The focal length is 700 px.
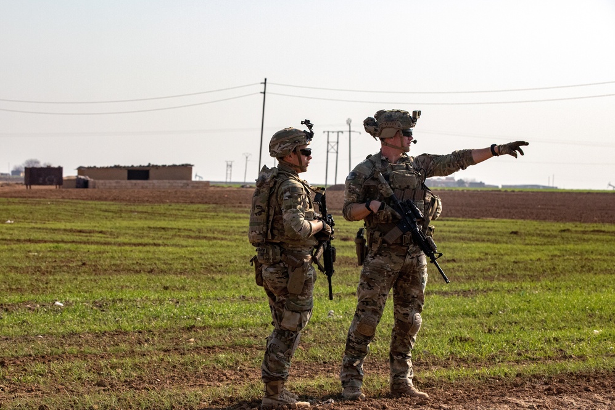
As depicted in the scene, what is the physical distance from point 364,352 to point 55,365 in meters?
3.47

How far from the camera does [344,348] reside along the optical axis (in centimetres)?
855

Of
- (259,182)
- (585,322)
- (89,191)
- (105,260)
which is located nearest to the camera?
(259,182)

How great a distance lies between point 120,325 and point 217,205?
113 feet

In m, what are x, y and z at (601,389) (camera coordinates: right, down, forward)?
(2.79, 1.76, 6.63)

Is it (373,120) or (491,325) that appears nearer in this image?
(373,120)

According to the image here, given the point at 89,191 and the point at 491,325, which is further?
the point at 89,191

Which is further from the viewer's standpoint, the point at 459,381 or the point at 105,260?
the point at 105,260

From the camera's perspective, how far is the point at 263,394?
252 inches

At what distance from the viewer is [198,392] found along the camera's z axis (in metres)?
6.61

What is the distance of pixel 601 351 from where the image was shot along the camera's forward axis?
827cm

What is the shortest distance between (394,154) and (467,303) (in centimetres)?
584

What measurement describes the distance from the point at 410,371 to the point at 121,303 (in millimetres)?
5945

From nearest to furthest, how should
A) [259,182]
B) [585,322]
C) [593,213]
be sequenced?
[259,182], [585,322], [593,213]

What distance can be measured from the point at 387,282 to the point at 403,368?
2.79 ft

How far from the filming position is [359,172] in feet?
20.9

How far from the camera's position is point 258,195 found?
599cm

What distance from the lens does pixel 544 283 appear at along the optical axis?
14104 millimetres

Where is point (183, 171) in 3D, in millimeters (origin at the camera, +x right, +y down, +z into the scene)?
(-13449, -3613, 75619)

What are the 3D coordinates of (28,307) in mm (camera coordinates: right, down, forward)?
(-4249, 1557, 10600)

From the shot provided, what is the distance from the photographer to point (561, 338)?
8.99m

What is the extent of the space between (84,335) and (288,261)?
4319 mm

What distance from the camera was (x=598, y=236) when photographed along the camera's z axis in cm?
2596
